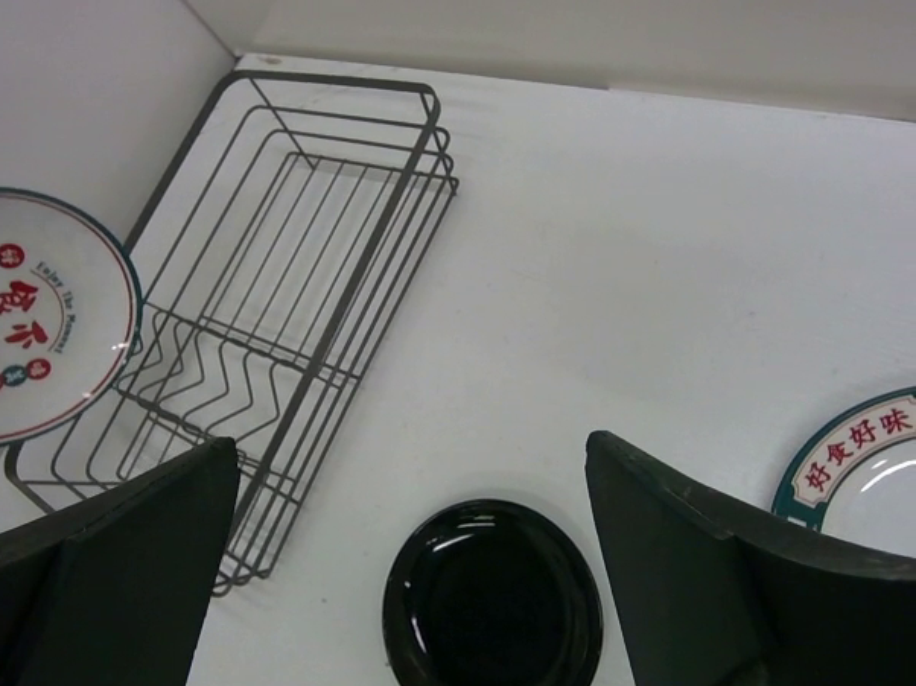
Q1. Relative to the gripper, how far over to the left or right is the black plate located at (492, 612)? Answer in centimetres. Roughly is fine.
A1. 5 centimetres right.

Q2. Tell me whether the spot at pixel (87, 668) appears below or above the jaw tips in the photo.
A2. Below.

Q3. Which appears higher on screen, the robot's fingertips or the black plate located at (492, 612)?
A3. The robot's fingertips.

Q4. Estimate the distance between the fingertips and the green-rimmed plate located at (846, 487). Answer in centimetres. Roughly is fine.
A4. 32 centimetres.

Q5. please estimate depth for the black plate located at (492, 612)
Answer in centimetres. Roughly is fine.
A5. 40 centimetres.

